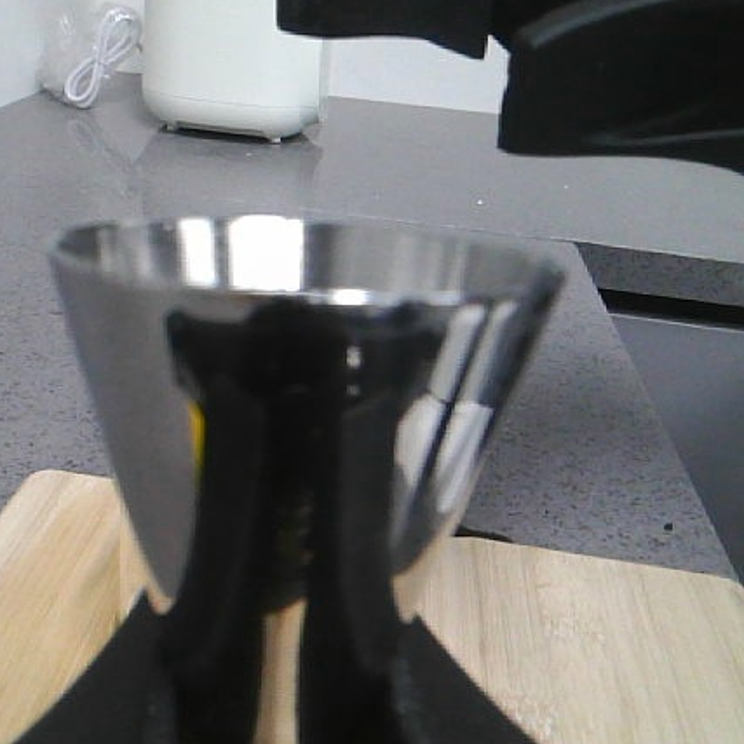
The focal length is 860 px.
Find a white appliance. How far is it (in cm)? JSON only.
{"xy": [223, 70], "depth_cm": 94.9}
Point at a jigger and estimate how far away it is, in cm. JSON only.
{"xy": [300, 380], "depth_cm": 6.1}
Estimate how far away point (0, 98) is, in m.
1.032
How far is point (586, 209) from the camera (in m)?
0.846
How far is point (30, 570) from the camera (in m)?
0.297
